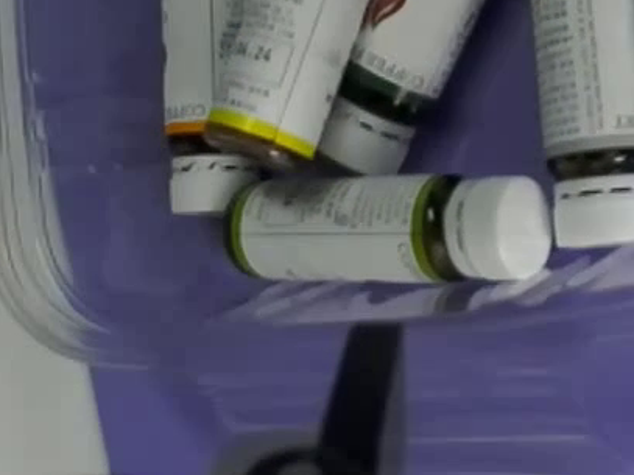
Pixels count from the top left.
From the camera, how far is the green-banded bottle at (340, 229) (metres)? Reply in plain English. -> The distance from the camera to the green-banded bottle at (340, 229) is 0.254 meters.
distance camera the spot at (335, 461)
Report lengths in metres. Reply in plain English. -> In camera coordinates, the spot at (335, 461) has a depth of 0.120 meters.
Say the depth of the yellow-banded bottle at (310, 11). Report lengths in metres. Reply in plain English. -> The camera is separated from the yellow-banded bottle at (310, 11) by 0.247 meters.
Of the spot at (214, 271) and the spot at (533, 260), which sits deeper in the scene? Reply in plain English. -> Between the spot at (214, 271) and the spot at (533, 260), the greater distance from the camera belongs to the spot at (214, 271).
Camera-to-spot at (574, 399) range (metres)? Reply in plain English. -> The depth of the spot at (574, 399) is 0.257 meters.
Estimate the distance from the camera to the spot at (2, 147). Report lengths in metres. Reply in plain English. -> The spot at (2, 147) has a depth from the camera of 0.353 meters.
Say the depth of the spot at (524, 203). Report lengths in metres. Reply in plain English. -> The camera is separated from the spot at (524, 203) by 0.232 meters.
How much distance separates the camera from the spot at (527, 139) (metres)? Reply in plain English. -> The distance from the camera to the spot at (527, 139) is 0.258 meters.
